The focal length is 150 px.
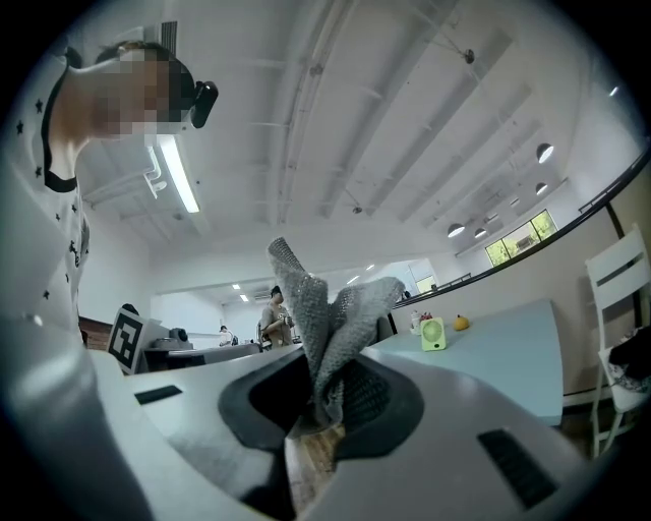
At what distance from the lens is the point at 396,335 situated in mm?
1243

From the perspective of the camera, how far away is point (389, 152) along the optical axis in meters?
2.533

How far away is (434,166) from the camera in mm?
2931

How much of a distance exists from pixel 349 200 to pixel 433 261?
389.8 centimetres

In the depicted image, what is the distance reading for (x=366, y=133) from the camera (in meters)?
2.001

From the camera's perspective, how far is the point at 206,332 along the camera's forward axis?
13.860 ft

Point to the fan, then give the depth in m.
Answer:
(434, 335), 0.624 m

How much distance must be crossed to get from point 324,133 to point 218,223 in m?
2.638

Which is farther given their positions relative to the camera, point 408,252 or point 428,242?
point 428,242

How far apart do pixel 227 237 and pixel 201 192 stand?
3.331 ft

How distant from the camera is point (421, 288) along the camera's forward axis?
5410 millimetres

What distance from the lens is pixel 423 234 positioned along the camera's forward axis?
4989 millimetres

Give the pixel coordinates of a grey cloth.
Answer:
(322, 321)

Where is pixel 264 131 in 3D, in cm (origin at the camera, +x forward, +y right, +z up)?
(158.6, -80.8, 179.0)

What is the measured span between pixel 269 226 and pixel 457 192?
5664mm

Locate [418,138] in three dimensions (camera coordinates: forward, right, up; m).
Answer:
(2.292, 1.895, 2.569)

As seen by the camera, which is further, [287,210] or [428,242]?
[428,242]

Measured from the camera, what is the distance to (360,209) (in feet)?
9.009

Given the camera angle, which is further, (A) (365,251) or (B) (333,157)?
(A) (365,251)
